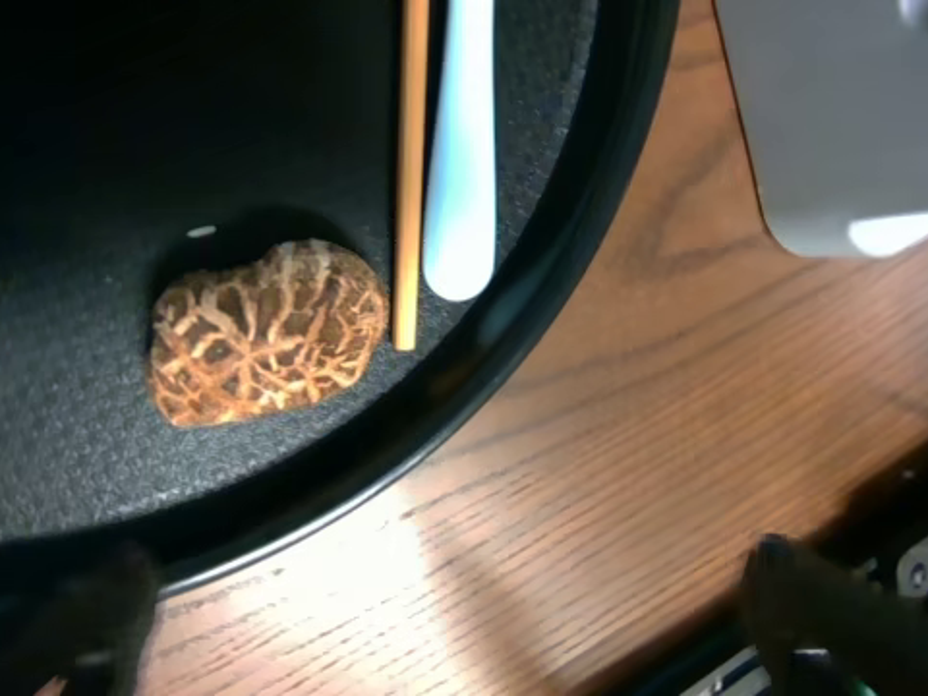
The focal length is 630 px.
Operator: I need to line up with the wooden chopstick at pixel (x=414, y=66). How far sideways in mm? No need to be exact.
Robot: 9 mm to the left.
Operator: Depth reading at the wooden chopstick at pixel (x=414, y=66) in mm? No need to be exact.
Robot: 167 mm.
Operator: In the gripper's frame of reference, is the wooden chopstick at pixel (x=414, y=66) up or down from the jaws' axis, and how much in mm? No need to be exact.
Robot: 66 mm up.
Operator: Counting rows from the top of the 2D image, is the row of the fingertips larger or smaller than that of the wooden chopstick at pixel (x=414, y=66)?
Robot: Larger.
